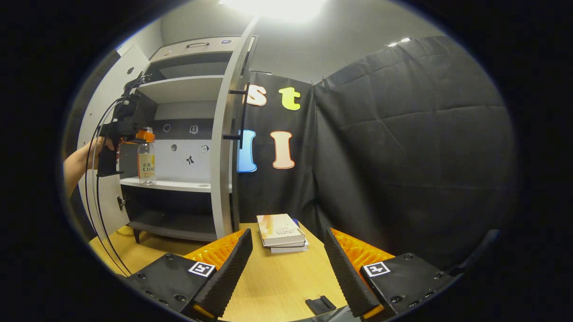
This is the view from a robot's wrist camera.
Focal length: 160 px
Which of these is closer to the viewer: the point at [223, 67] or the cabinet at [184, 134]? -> The closer one is the point at [223, 67].
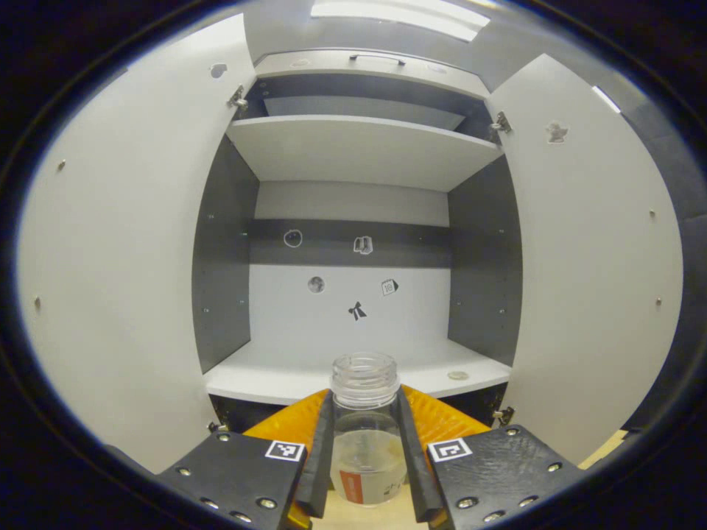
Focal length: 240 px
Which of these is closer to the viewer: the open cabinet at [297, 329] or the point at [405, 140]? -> The closer one is the point at [405, 140].
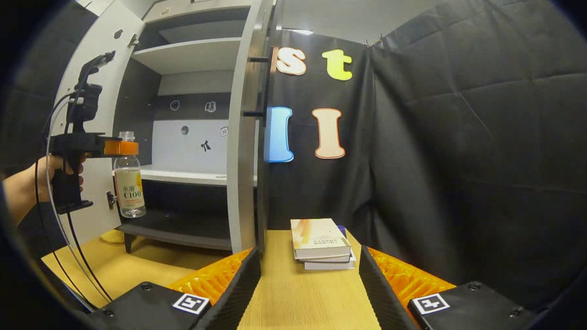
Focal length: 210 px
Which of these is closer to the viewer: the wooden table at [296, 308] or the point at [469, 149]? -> The closer one is the wooden table at [296, 308].
